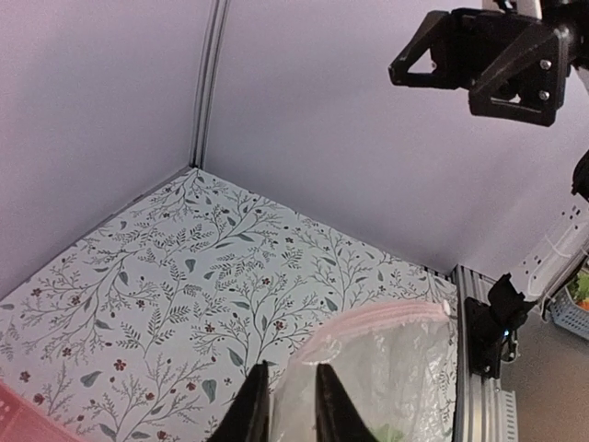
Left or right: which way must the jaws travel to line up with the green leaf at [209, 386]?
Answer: left
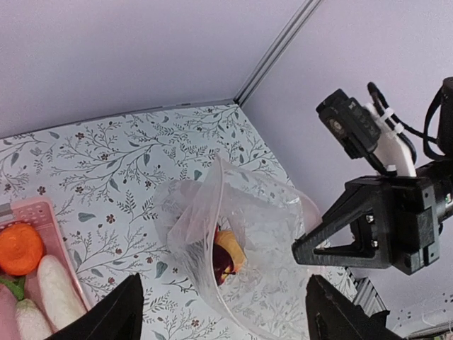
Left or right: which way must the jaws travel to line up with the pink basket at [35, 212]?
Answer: left
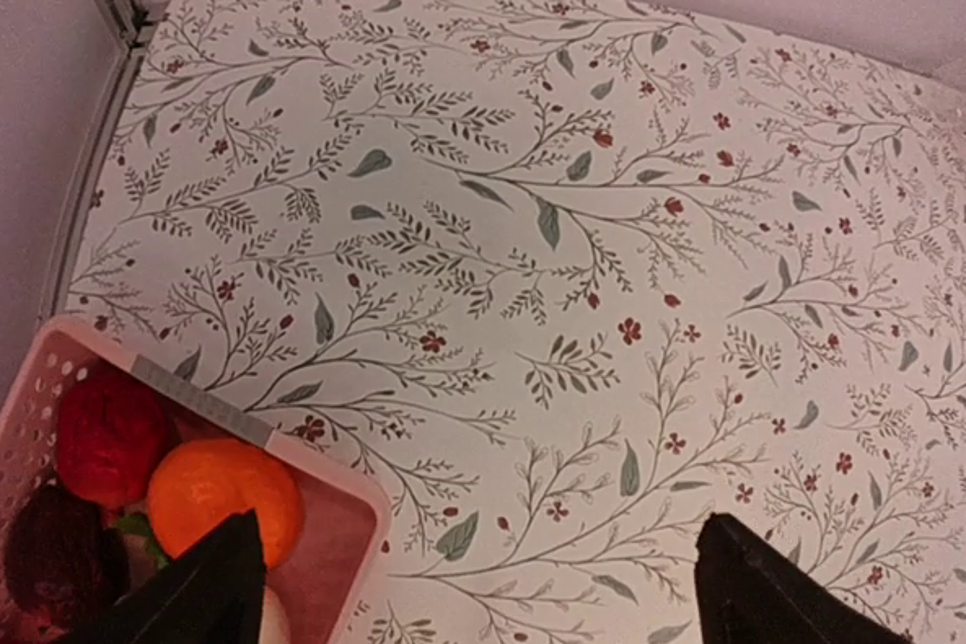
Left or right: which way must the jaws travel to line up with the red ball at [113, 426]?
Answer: left
